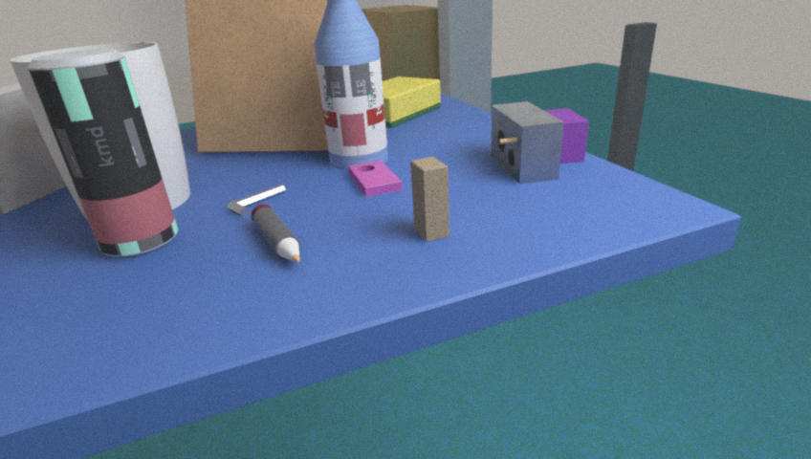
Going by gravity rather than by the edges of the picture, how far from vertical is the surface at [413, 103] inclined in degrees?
0
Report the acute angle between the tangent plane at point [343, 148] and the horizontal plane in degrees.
90
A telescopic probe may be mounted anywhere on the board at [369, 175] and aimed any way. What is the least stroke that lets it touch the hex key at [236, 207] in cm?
6.2
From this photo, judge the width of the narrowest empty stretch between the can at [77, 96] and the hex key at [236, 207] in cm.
4.3
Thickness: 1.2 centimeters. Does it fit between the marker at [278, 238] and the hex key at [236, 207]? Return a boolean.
True
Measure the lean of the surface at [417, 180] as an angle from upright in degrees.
0
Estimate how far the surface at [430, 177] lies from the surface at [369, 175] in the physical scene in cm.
12.9
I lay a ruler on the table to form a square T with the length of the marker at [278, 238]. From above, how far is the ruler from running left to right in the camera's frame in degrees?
28
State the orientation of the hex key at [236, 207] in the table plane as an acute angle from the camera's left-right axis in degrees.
46
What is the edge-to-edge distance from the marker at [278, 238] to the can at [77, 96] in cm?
5.5
